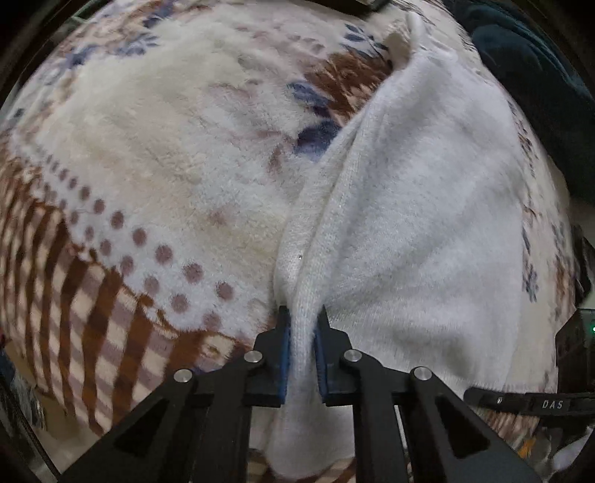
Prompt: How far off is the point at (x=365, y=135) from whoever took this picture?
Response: about 4.8 in

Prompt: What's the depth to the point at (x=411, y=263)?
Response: about 5.2 in

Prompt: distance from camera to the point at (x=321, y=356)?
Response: about 3.4 in

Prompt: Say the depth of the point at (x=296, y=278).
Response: about 4.5 in

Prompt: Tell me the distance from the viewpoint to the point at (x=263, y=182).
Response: about 5.7 in

